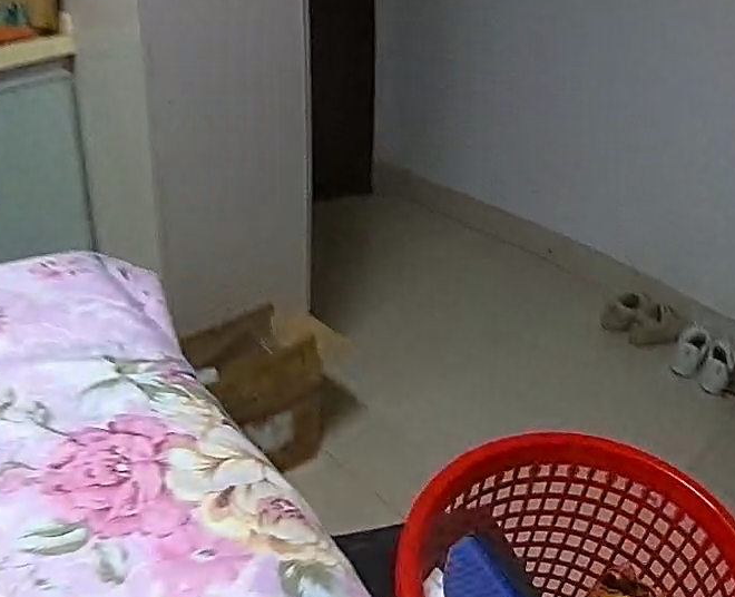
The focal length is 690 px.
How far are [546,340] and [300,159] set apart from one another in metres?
0.88

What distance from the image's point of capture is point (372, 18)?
234.7 cm

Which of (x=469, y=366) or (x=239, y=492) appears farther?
(x=469, y=366)

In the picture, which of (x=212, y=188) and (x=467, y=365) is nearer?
(x=212, y=188)

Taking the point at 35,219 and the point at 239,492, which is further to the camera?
the point at 35,219

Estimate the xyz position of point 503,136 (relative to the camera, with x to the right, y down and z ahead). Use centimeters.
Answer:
(46.7, -52.7, 220.5)

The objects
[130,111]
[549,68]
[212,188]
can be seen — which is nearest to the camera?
[130,111]

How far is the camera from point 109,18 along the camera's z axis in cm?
95.7

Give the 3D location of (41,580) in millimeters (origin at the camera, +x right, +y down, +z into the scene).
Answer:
(-130, 117, 243)

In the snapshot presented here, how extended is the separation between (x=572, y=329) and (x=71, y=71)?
4.547 ft

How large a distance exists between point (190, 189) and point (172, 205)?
0.04 m

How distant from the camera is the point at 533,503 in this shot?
392 millimetres

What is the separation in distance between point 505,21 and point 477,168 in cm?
52.1

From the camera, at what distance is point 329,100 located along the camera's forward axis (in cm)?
235.5

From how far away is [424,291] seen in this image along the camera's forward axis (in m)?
1.95

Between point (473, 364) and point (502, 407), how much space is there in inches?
6.30

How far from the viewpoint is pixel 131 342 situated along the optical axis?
40.4cm

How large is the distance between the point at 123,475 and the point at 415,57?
2251mm

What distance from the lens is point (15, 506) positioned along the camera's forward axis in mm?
272

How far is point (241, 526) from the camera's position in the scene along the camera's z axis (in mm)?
281

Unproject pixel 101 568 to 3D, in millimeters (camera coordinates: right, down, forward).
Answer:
(-106, 112, 252)

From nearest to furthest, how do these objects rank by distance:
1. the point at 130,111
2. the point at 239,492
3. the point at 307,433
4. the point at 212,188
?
1. the point at 239,492
2. the point at 130,111
3. the point at 212,188
4. the point at 307,433

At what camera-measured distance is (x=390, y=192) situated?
2.62 metres
